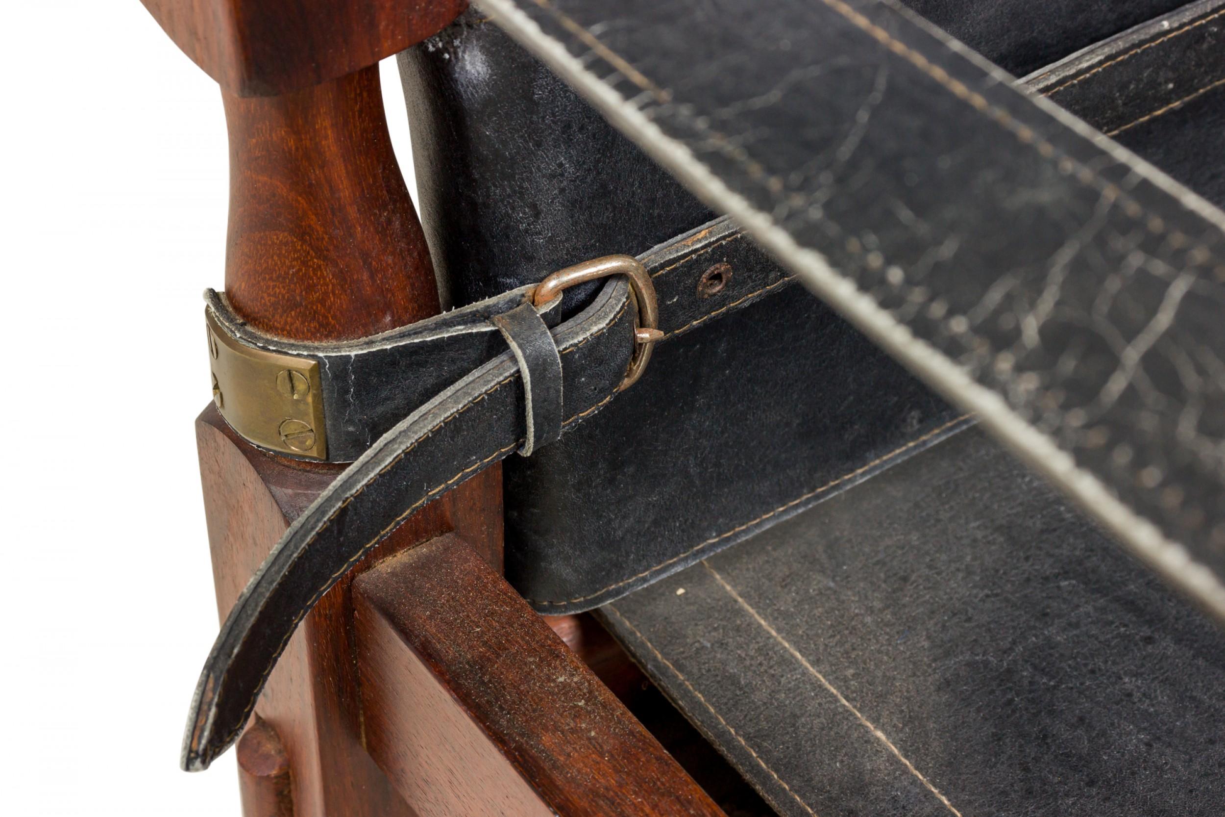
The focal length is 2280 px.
> The brass mounting plate @ (267, 395) is how far from the leather strap @ (442, 434)? Use a full sentence.
The vector from the leather strap @ (442, 434) to the brass mounting plate @ (267, 395) has a length of 1.5 inches.
> How long is the leather belt loop @ (534, 373) please? Use a full sentence.
From one end to the other, the leather belt loop @ (534, 373) is roughly 1.2 inches.
> I'd like to know the width of the leather belt loop @ (534, 373). Use a full sentence.
A gripper closing on the leather belt loop @ (534, 373) needs an opening of about 0.3 inches.
> Could you tell me the width of the brass buckle @ (636, 292)? Use a full sentence.
A gripper closing on the brass buckle @ (636, 292) needs an opening of about 1.0 inches.
> Can you estimate how far the leather belt loop @ (534, 373) is from the brass buckle @ (636, 292)? Use a full sentence.
The vector from the brass buckle @ (636, 292) to the leather belt loop @ (534, 373) has a length of 1.3 inches.
